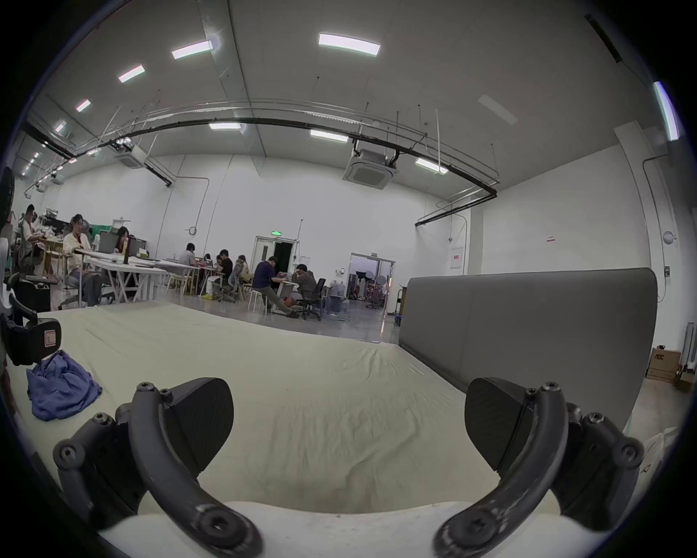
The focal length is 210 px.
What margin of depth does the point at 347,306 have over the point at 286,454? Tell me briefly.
Looks like 6.15 metres.
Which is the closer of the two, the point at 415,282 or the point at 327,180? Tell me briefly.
the point at 415,282
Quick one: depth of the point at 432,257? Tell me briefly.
About 7.90 metres from the camera.
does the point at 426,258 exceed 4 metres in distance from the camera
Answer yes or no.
yes
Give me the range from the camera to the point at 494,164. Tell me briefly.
It's 4.69 metres away.
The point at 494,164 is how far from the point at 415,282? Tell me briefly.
About 6.37 metres.
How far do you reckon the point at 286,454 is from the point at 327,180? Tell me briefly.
Close to 8.01 metres.
